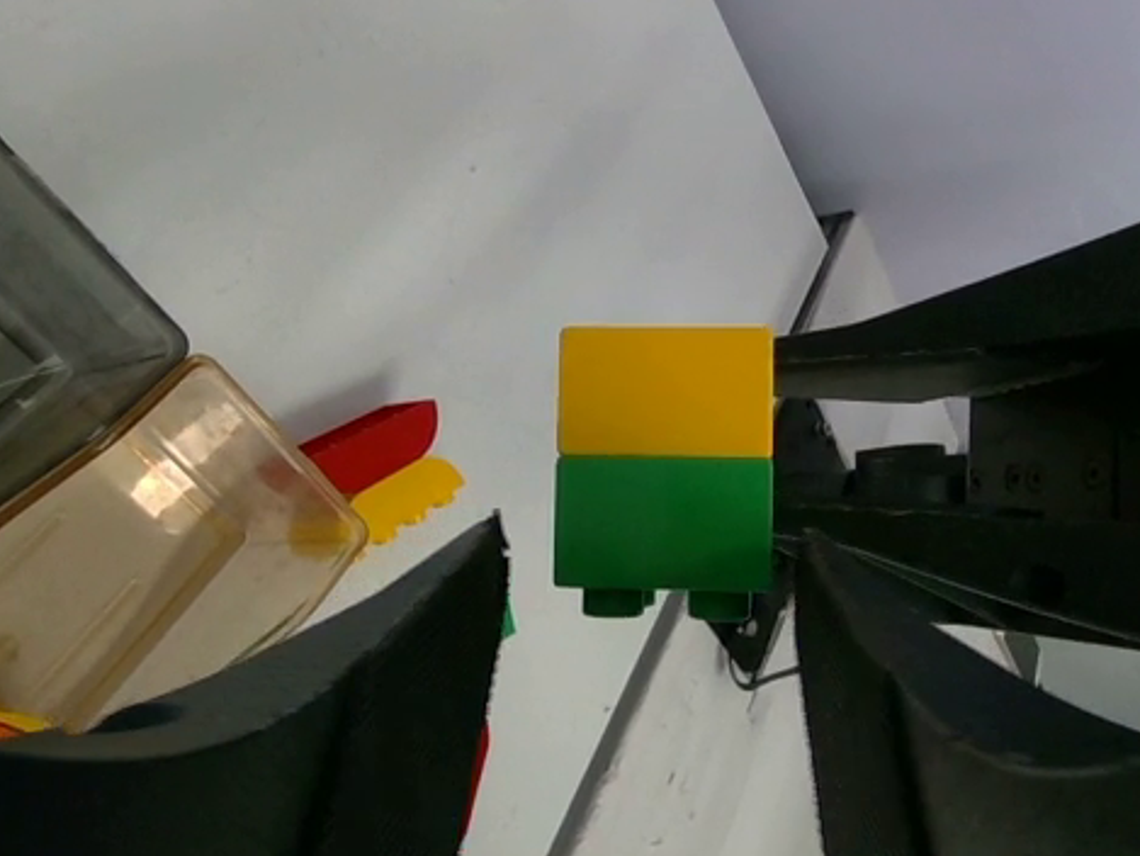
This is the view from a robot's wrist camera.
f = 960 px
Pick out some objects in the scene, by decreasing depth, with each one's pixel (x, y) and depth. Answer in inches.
yellow plastic piece: [407, 497]; 14.4 in
red plastic piece: [358, 455]; 13.8 in
yellow plastic piece: [630, 392]; 5.5 in

